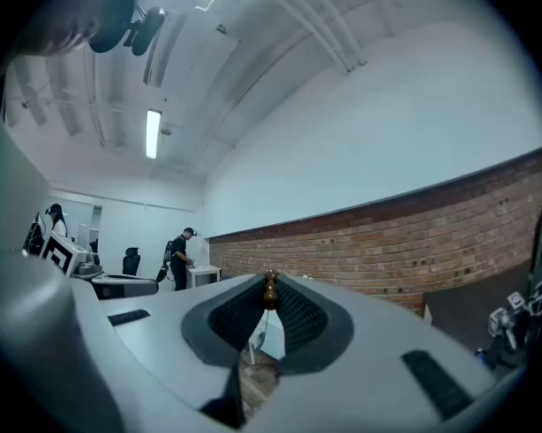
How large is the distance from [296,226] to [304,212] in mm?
259

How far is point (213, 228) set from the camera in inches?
102.96

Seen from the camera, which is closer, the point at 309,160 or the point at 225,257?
the point at 309,160

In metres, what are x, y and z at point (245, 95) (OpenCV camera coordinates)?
(-0.332, -1.593, 1.358)

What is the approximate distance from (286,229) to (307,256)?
36.5cm

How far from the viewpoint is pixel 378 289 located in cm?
73.9

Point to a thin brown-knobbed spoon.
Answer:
(270, 287)

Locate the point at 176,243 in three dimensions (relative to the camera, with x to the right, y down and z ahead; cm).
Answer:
(-179.3, 53.7, 221.3)

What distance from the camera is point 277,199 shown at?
1369mm

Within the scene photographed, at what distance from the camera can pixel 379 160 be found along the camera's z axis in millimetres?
709

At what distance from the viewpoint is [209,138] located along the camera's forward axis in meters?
2.052

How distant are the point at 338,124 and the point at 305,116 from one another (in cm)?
42.2

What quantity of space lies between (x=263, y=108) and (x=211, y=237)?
103.35 inches

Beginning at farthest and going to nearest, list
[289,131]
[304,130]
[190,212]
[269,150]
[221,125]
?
[190,212] > [221,125] > [269,150] > [289,131] > [304,130]

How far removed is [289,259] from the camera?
4.436 feet

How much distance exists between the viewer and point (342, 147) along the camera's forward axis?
903 mm

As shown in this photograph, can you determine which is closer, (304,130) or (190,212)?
(304,130)

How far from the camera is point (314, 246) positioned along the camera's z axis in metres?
1.168
